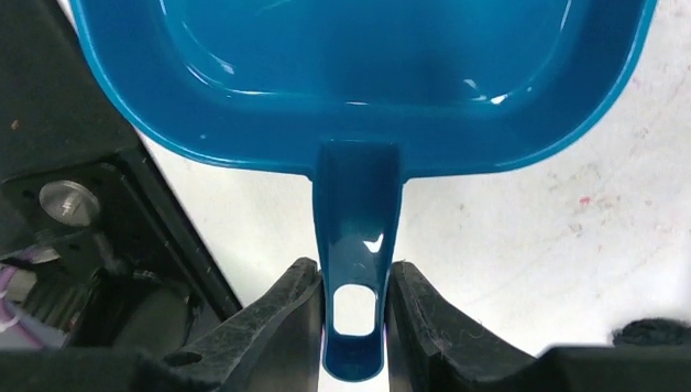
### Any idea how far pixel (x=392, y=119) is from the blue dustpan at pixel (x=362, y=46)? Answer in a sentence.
The actual distance between pixel (x=392, y=119) and the blue dustpan at pixel (x=362, y=46) is close to 0.018 m.

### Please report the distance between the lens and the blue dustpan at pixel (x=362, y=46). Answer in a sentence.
The camera sees the blue dustpan at pixel (x=362, y=46) at a depth of 0.114 m.

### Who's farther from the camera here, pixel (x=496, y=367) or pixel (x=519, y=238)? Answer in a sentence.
Comparing pixel (x=496, y=367) with pixel (x=519, y=238), the object at greater depth is pixel (x=519, y=238).

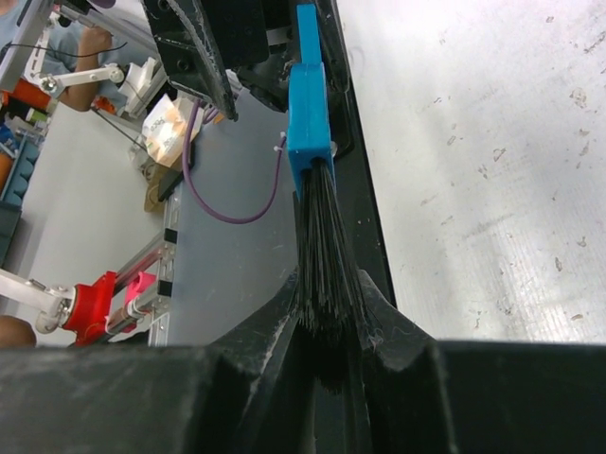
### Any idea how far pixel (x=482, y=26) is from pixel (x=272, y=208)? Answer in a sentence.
The actual distance between pixel (x=482, y=26) and pixel (x=272, y=208) is close to 0.381 m.

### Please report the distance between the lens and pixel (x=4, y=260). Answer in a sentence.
The camera sees pixel (x=4, y=260) at a depth of 2.302 m.

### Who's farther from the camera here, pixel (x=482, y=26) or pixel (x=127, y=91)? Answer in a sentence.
Comparing pixel (x=482, y=26) with pixel (x=127, y=91), the object at greater depth is pixel (x=127, y=91).

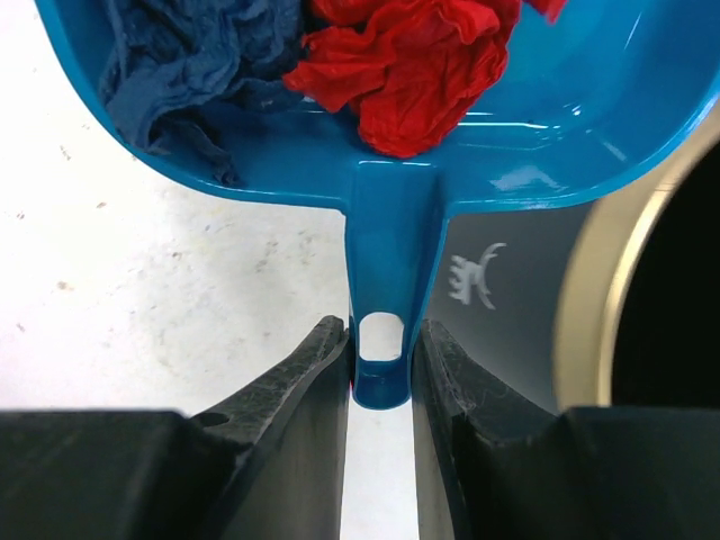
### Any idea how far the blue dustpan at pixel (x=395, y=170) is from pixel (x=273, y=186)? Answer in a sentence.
The actual distance between the blue dustpan at pixel (x=395, y=170) and pixel (x=273, y=186) is close to 0.025 m.

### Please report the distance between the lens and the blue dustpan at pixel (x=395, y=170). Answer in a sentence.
The camera sees the blue dustpan at pixel (x=395, y=170) at a depth of 0.102 m.

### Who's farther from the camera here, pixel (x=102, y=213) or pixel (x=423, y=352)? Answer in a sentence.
Comparing pixel (x=102, y=213) with pixel (x=423, y=352), the object at greater depth is pixel (x=102, y=213).

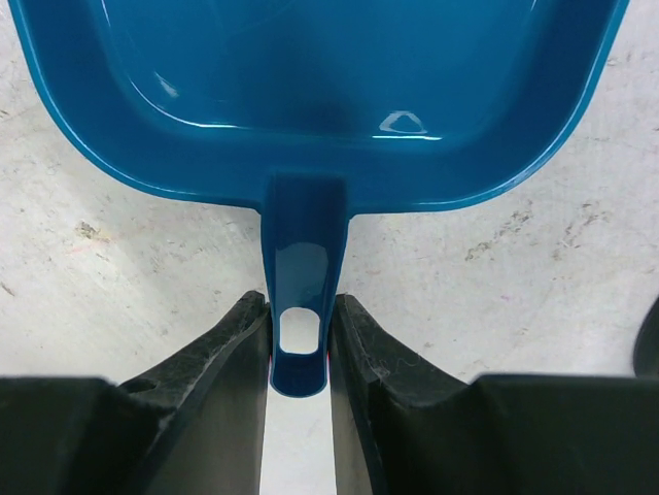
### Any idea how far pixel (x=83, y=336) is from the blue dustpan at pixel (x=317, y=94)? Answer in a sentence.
The actual distance between pixel (x=83, y=336) and the blue dustpan at pixel (x=317, y=94) is close to 0.135 m.

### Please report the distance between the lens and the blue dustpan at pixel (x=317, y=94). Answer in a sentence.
The camera sees the blue dustpan at pixel (x=317, y=94) at a depth of 0.126 m.

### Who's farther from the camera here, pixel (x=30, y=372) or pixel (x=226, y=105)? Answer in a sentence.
Comparing pixel (x=30, y=372) with pixel (x=226, y=105), the object at greater depth is pixel (x=30, y=372).

